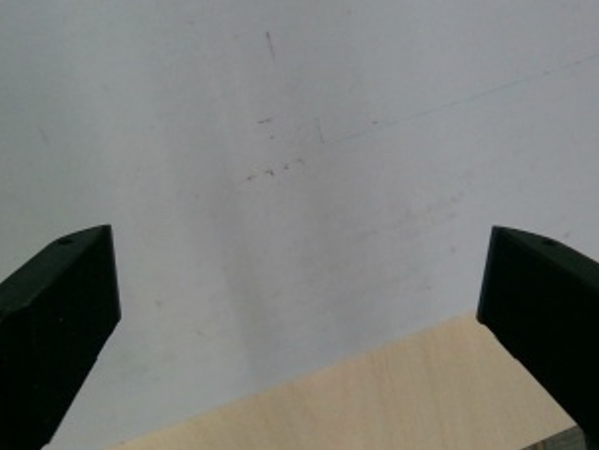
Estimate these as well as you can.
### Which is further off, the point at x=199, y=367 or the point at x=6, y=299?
Farther: the point at x=199, y=367

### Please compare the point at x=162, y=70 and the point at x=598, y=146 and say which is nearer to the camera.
The point at x=162, y=70, by the look of it.

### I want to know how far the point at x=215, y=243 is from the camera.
Depth: 22.9cm.

